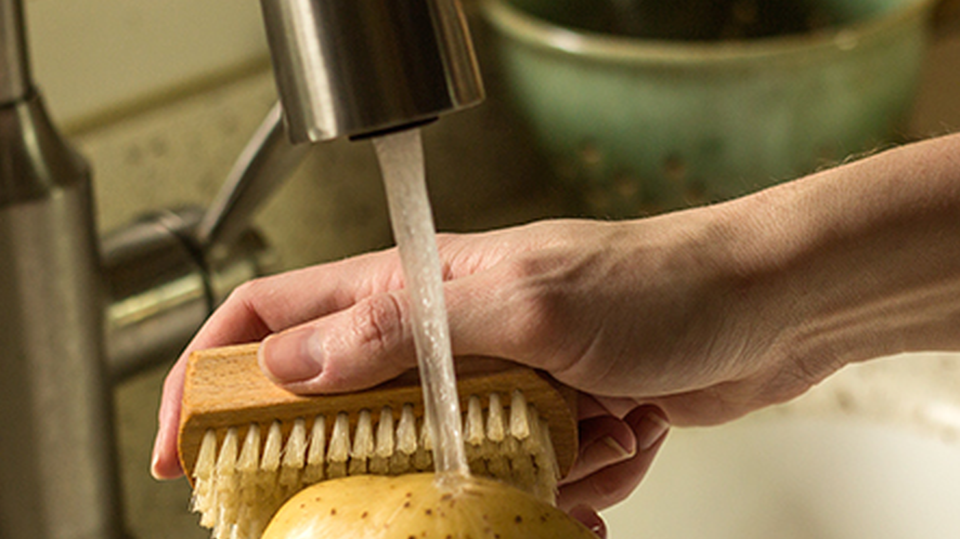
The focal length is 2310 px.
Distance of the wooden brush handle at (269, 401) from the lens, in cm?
64.3
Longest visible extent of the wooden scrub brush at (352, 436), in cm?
11.1
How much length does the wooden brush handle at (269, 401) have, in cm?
11.0
